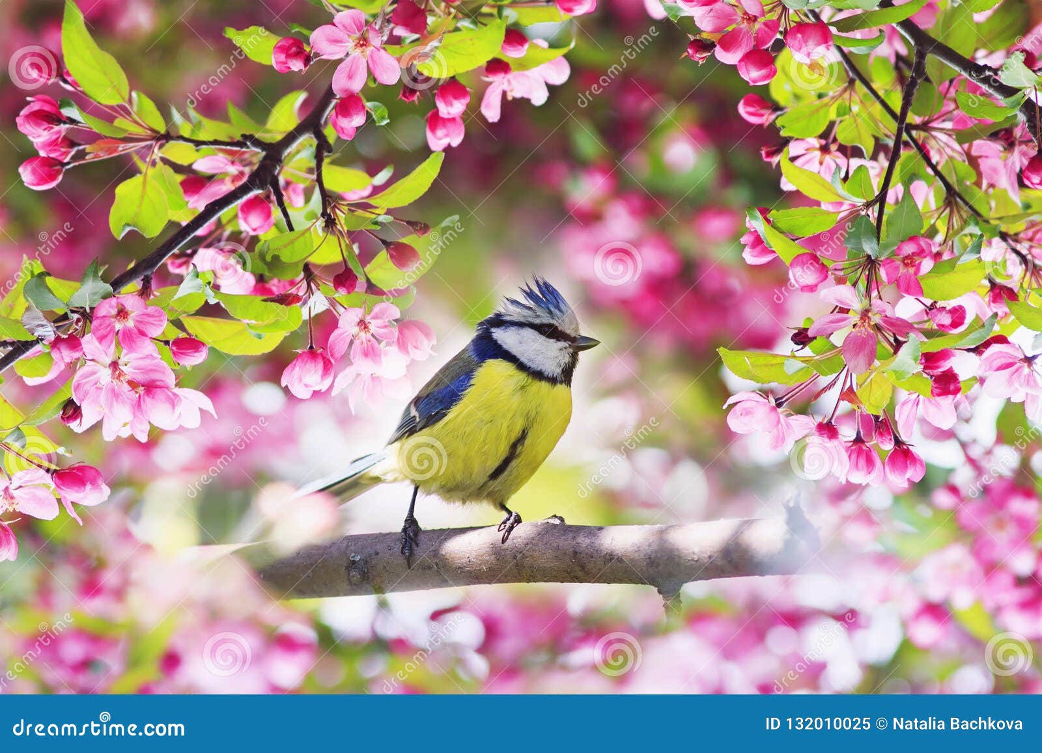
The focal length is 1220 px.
**Question:** Compared to the wooden branch seen at (548,557), how much farther from the lens is the blue tit bird seen at (484,412) in centimeters? No need to be exact.
**Answer:** About 6 cm.

**Question:** What is the depth value of the surface at (219,447) in centimeters? No need to be exact.
**Answer:** About 47 cm.

**Question:** Estimate how far from the lens the surface at (253,371) is. In centimeters, please. No need to be exact.
**Answer:** About 47 cm.

**Question:** What's the depth of the surface at (165,412) in this frame in centimeters? No need to be exact.
**Answer:** About 32 cm.

**Question:** Roughly how far is the wooden branch seen at (548,557) from the blue tit bird seen at (484,412) in the actual scene in centimeters? No need to be exact.
**Answer:** About 7 cm.

**Question:** depth from camera for the surface at (733,133)
In centimeters, please. No need to be exact.
**Answer:** About 48 cm.

**Question:** Give an estimate of the distance between the surface at (219,447) and the surface at (253,371). In centimeters, please. No need to be exact.
**Answer:** About 3 cm.

